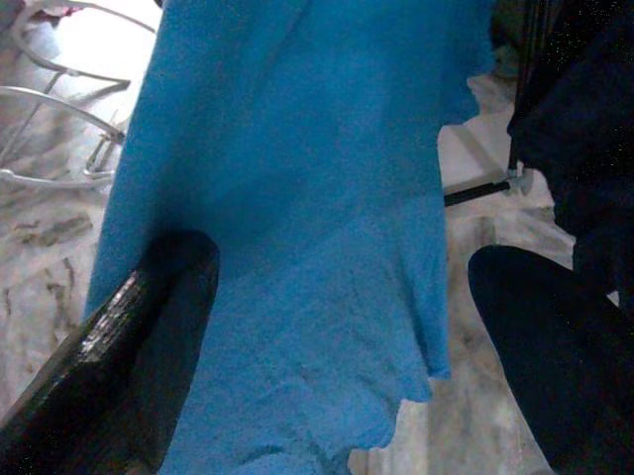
Depth of the spot at (169, 267) from the viewer, in centimeters? Round it. Return JSON.
Answer:
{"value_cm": 7}
Kindly provide the distance between the spot at (169, 267) and the spot at (163, 309). Report lengths in centimeters. Round it. Return JSON.
Answer:
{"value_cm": 1}
What depth would a depth sensor at the camera report for the spot at (163, 309), in centimeters? Round it. Return JSON.
Answer:
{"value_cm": 7}
Distance between the spot at (118, 78) and the spot at (477, 149) please
Report lengths in centimeters. Round it. Return JSON.
Answer:
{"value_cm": 99}
which one closer to camera, the spot at (582, 419) or the spot at (118, 78)? Return JSON.
Answer:
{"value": "spot at (582, 419)"}
So how far away from us is the spot at (477, 149) in this picture, in centimeters? Round it. Return JSON.
Answer:
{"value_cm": 90}
How far would I have to move to get from the spot at (333, 345) to the spot at (337, 447) in a straight line, in centimeters? Round it. Return JSON.
Answer:
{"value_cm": 8}
